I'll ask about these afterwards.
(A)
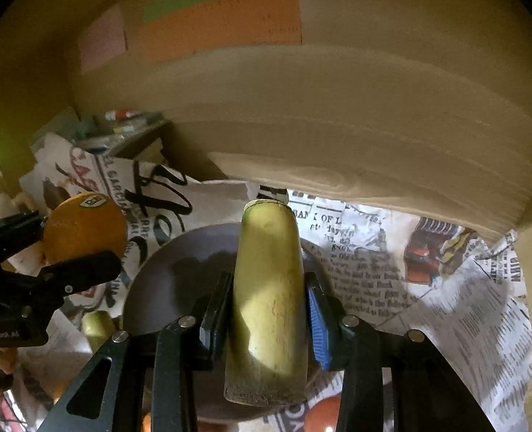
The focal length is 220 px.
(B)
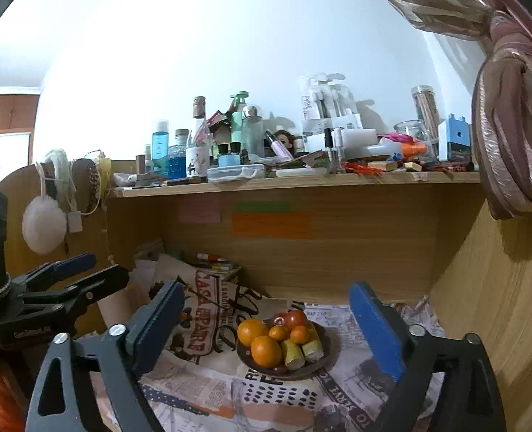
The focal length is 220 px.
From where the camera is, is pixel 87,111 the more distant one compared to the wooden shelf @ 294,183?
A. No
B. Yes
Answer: B
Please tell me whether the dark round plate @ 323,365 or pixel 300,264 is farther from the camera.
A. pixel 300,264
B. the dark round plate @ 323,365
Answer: A
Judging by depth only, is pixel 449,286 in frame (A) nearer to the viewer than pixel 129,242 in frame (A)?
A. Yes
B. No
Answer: A
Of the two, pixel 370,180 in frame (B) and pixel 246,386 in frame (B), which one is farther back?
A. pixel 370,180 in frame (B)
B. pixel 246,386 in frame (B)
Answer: B
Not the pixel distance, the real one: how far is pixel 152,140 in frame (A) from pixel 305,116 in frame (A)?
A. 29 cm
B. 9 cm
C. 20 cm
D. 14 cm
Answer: C
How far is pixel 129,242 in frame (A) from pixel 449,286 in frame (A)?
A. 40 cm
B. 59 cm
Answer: A
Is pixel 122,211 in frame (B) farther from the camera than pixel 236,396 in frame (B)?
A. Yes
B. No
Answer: A
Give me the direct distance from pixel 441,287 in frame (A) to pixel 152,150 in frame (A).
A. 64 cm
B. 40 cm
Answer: B
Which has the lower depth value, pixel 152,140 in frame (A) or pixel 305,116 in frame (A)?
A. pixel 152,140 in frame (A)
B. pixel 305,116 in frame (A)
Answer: B
